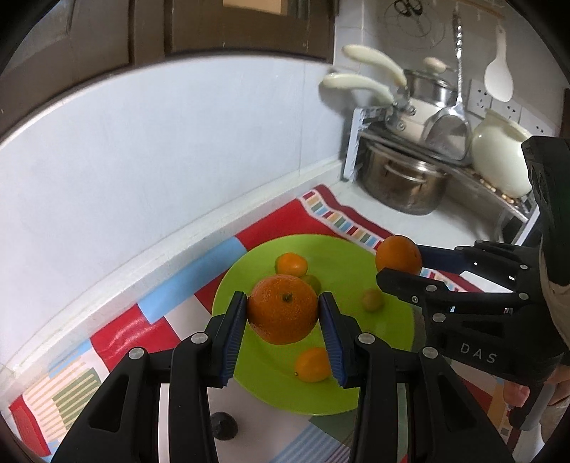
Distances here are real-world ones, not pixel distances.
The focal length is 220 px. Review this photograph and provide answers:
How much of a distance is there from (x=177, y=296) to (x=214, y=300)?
5.4 cm

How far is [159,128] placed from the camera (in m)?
0.162

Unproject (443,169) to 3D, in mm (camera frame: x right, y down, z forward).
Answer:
(274, -123, 284)

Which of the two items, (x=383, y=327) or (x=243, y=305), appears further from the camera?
(x=383, y=327)

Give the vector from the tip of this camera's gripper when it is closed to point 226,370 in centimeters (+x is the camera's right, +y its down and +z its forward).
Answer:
(-1.9, 0.9, -6.7)

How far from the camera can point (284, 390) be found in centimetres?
15.9

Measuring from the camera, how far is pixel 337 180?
445 mm

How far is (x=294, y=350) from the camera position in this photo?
19.7 centimetres

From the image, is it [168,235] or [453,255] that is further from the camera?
[168,235]

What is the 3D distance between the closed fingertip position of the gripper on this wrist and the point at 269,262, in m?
0.139

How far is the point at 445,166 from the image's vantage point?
10.95 inches

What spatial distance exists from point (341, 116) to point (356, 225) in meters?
0.218

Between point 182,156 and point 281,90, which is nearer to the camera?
point 182,156

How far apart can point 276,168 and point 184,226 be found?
0.528ft

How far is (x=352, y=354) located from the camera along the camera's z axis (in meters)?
0.067

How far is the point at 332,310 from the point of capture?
93 mm

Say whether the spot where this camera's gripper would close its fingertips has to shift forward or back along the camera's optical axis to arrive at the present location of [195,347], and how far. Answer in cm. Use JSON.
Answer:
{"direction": "back", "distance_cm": 6.4}

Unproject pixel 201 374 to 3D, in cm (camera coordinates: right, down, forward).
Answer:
(-2.6, 4.3, 5.8)

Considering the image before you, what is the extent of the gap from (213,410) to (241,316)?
0.142m

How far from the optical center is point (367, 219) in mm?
358

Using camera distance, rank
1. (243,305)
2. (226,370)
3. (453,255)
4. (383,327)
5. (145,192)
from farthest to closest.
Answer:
(383,327) > (145,192) > (453,255) > (243,305) > (226,370)

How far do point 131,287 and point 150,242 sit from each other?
0.057 metres

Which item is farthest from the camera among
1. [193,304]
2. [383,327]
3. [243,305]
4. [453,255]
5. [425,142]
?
[425,142]

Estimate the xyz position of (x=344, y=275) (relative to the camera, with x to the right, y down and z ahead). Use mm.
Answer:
(77, 42, 264)

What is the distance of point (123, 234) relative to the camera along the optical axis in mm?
185

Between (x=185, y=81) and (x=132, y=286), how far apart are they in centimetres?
22.3

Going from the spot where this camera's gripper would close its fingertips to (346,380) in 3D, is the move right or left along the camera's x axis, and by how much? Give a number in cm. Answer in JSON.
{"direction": "right", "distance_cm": 2.1}
